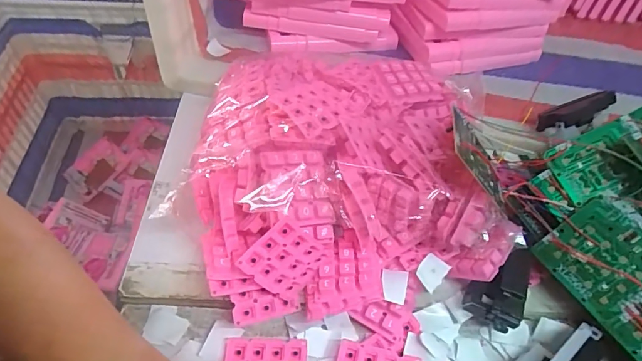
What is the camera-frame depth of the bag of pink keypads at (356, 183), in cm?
35.4
